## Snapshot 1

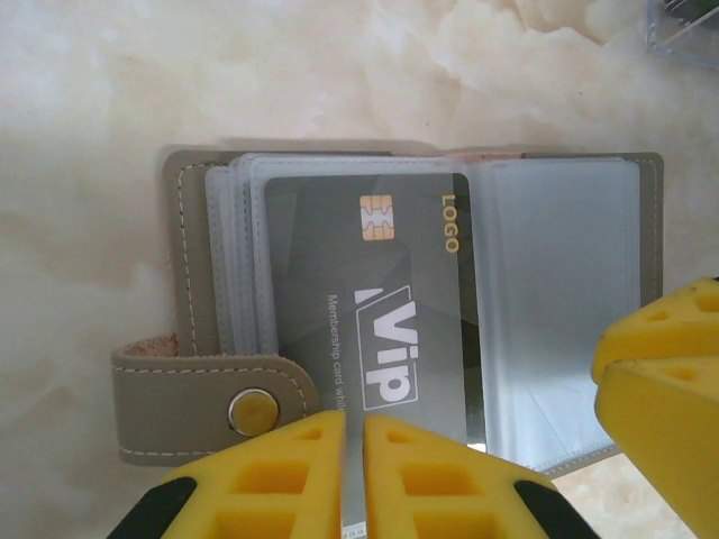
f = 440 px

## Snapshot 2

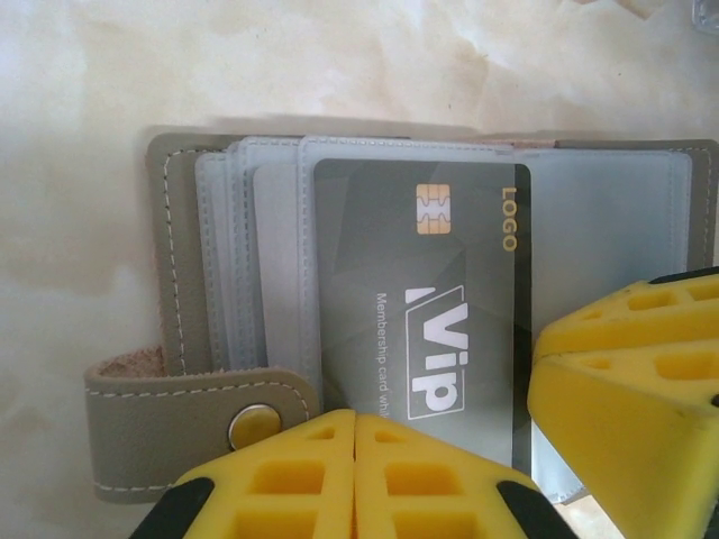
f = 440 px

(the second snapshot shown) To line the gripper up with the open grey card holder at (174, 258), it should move 4 centimeters left and 3 centimeters up.
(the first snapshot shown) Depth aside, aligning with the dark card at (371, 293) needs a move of 0 centimeters right and 2 centimeters up.
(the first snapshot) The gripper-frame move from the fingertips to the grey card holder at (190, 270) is 4 centimeters left, 3 centimeters up and 2 centimeters forward.
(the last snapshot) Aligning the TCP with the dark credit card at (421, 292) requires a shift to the right.
